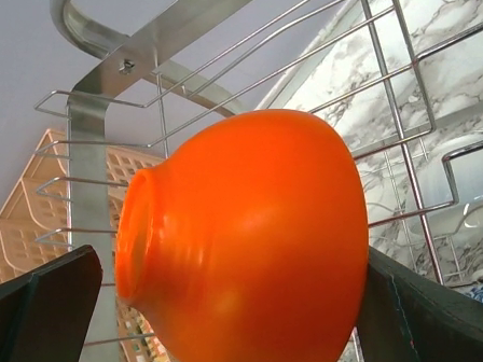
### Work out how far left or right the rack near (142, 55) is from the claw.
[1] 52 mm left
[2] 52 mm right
[1] 52 mm left

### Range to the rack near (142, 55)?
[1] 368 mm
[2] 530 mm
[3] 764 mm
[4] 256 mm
[4] 256 mm

